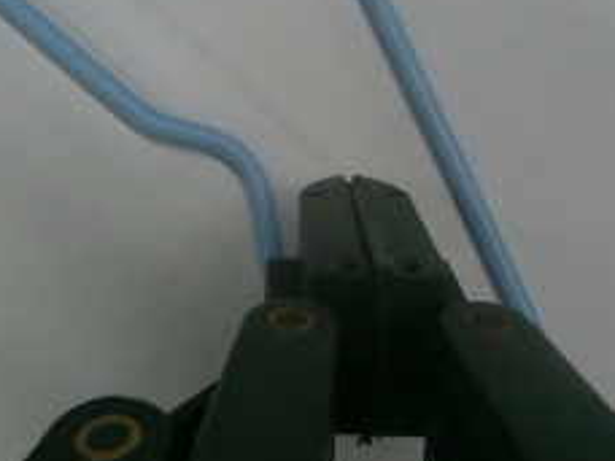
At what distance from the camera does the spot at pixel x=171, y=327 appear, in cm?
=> Approximately 11.1 cm.
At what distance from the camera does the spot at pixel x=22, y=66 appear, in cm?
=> Approximately 11.1 cm.
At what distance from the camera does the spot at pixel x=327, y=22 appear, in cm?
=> Approximately 11.4 cm.
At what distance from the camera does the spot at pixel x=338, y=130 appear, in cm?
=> Approximately 11.3 cm.
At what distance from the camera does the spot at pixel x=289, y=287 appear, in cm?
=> Approximately 8.1 cm.
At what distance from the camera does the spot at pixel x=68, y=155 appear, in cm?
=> Approximately 11.1 cm.
